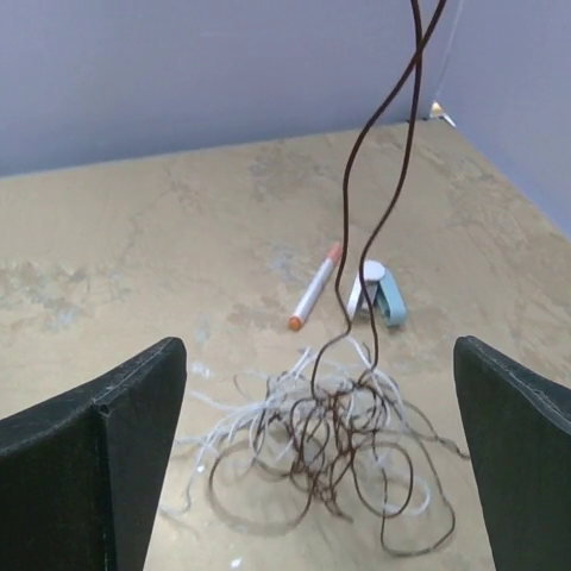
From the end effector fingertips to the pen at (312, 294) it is 34.8 cm.
